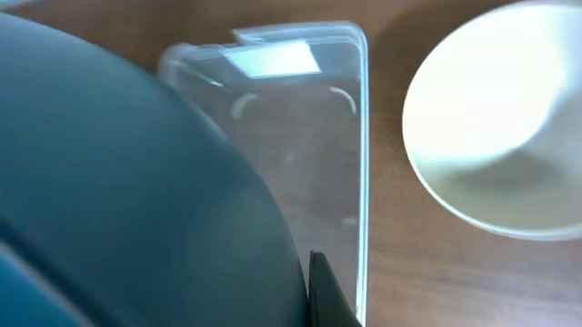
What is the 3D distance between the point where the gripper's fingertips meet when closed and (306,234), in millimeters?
253

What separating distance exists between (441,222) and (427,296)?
7.6 cm

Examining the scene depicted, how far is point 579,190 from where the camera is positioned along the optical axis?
26.0 centimetres

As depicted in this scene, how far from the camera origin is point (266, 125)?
365mm

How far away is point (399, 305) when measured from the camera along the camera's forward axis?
0.999 ft

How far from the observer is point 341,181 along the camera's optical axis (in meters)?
0.332

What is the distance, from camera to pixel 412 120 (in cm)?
26.0

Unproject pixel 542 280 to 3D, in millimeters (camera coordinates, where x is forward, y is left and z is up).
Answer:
(266, -231, -107)

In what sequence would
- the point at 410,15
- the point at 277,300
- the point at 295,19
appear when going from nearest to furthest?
the point at 277,300
the point at 410,15
the point at 295,19

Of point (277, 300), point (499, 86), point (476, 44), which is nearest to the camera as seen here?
point (277, 300)

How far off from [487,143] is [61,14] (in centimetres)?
68.0

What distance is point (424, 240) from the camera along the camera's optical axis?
30.0cm

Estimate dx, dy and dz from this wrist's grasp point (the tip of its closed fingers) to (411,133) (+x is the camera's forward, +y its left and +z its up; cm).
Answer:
(16.4, -10.8, 6.0)

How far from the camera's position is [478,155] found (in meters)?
0.288

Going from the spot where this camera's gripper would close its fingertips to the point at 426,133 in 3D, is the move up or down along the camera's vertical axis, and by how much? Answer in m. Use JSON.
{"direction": "up", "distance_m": 0.063}

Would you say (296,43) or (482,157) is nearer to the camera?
(296,43)

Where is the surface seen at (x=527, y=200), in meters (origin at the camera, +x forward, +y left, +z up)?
(0.272, -0.223, -0.035)

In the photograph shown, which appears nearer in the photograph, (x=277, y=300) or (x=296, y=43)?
(x=277, y=300)

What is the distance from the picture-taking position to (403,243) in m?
0.307

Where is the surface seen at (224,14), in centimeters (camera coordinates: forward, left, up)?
(39.8, 8.7, 20.1)

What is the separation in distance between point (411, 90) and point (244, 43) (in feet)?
0.521

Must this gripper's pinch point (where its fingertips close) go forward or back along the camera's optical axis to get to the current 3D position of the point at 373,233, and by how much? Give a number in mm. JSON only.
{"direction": "forward", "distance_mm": 223}

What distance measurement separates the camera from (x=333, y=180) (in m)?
0.335

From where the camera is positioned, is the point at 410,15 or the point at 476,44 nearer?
the point at 476,44

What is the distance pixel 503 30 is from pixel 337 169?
19.3cm

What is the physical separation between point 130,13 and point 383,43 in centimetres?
38.9

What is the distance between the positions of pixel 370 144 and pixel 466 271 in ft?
0.511
